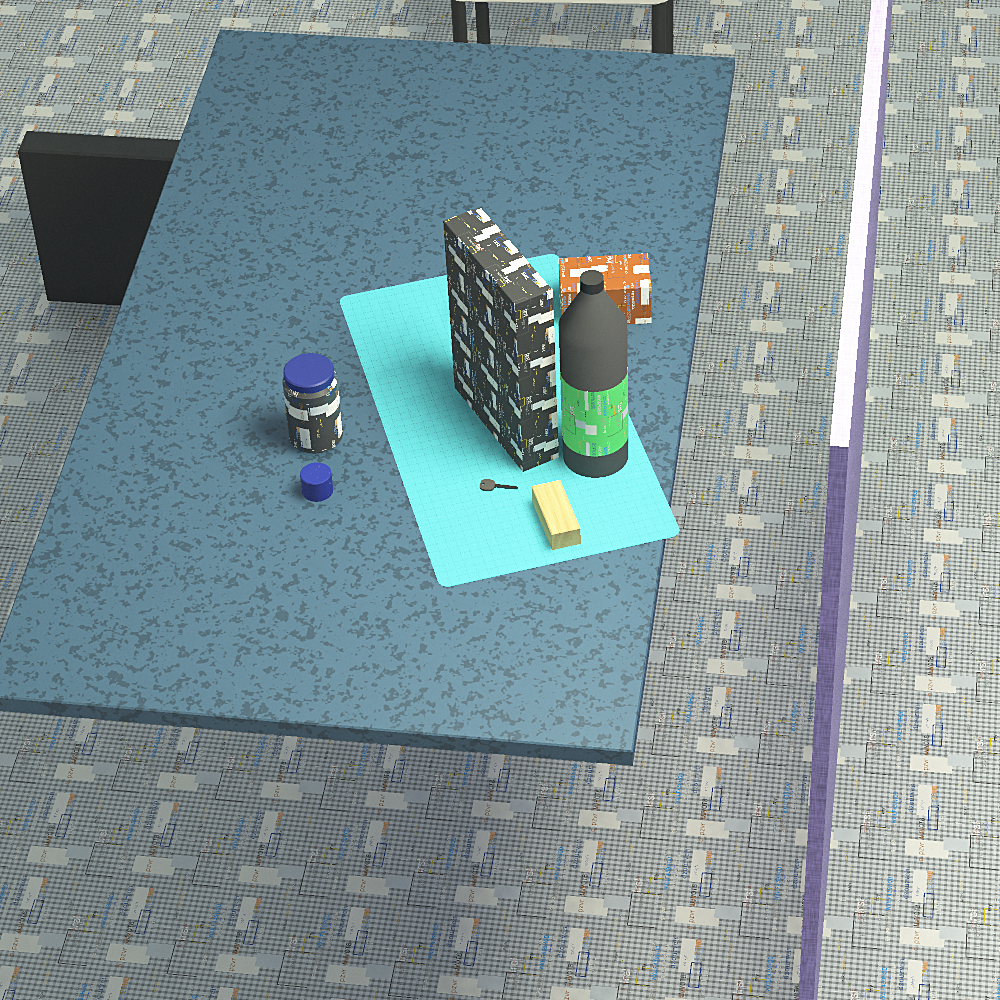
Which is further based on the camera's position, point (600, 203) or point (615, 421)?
point (600, 203)

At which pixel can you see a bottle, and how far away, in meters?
(594, 381), 3.701 meters

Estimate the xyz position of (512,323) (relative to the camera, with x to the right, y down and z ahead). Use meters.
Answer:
(0.016, -0.224, 3.661)

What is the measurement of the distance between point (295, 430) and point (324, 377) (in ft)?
0.32

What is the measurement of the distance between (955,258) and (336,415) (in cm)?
203.4

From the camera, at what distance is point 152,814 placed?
4639mm

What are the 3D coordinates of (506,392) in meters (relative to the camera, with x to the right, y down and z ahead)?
(0.009, -0.141, 3.777)

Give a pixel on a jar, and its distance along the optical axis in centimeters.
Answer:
(312, 403), 380.7 centimeters

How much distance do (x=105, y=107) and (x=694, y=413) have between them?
152.3cm

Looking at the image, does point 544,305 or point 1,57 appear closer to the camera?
point 544,305

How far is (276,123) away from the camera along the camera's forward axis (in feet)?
14.43

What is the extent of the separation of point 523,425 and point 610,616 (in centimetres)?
29.8

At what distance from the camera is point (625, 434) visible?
380.1 cm

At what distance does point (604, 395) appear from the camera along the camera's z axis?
12.208 feet

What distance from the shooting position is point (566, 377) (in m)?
3.72

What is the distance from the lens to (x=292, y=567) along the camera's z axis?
373.0 cm

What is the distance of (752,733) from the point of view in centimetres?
471.0

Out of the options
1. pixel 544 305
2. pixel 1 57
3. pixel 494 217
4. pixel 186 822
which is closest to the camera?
pixel 544 305

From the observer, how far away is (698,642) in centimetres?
485.6
